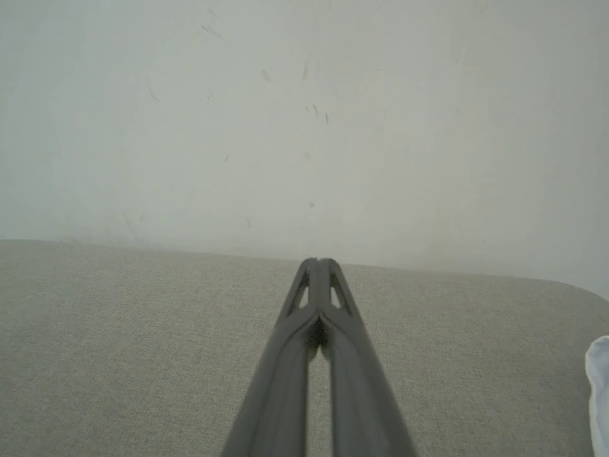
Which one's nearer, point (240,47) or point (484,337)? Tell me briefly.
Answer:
Comparing point (240,47) with point (484,337), the nearer to the camera is point (484,337).
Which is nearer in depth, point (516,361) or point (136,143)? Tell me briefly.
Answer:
Of point (516,361) and point (136,143), the one in front from the camera's view is point (516,361).
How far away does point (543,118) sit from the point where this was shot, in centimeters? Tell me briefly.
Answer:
In this image, the depth of point (543,118) is roughly 43 cm.
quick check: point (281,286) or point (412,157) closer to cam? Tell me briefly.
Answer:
Looking at point (281,286) and point (412,157), what sits nearer the lens is point (281,286).
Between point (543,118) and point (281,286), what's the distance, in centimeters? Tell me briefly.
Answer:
A straight line from point (543,118) to point (281,286) would be 44 cm long.
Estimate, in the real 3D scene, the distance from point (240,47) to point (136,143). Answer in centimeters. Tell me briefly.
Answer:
The actual distance between point (240,47) and point (136,143) is close to 27 cm.
